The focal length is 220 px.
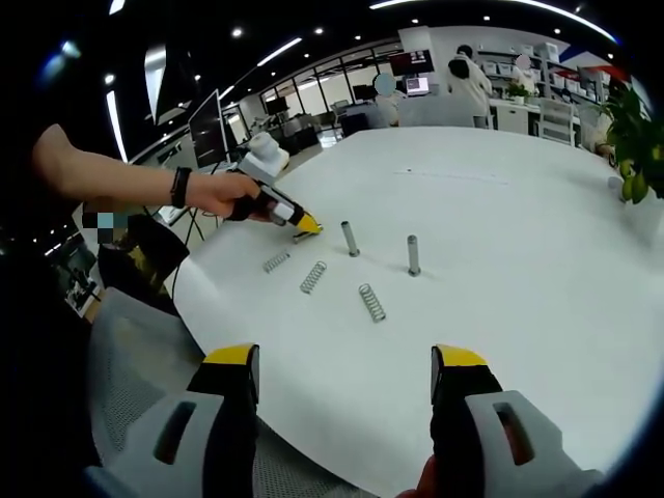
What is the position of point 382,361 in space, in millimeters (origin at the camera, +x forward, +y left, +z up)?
(204, -42, -111)

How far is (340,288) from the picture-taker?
0.296 metres

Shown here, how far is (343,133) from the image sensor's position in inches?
167.44

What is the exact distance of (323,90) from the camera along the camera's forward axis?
15.434 ft

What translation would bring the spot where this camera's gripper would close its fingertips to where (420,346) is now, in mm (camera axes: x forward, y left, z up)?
(78, -78, -35)

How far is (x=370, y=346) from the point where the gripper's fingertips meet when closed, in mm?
107

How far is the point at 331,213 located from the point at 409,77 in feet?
11.353

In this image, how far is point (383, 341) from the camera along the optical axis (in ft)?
0.725

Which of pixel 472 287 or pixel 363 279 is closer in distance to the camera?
pixel 472 287

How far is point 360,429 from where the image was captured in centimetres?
15.5

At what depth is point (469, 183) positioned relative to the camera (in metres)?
0.414

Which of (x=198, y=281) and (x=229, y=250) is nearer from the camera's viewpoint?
(x=198, y=281)

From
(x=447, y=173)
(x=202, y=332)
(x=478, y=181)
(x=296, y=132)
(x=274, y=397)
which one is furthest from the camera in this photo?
(x=296, y=132)

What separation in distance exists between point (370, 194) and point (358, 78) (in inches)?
240.07

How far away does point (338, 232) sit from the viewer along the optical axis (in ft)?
1.301

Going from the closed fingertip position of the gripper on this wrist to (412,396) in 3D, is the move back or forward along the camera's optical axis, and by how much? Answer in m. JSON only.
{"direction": "forward", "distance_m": 0.041}

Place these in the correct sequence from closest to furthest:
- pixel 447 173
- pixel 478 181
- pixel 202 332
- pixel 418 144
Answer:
pixel 202 332, pixel 478 181, pixel 447 173, pixel 418 144

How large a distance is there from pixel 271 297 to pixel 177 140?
637.4 cm

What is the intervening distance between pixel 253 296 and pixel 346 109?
5.097 meters

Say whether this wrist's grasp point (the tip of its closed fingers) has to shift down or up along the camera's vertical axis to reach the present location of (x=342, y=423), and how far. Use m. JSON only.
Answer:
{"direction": "down", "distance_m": 0.100}

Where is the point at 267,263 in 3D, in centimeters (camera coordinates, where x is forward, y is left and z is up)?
(38.7, 13.6, -1.8)

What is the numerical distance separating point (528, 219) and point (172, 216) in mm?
795

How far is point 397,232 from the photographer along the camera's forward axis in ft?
1.156

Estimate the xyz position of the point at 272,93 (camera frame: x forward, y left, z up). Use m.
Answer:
(4.683, 1.918, 4.424)

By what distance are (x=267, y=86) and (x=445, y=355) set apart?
6721 mm

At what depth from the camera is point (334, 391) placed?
19.1 centimetres
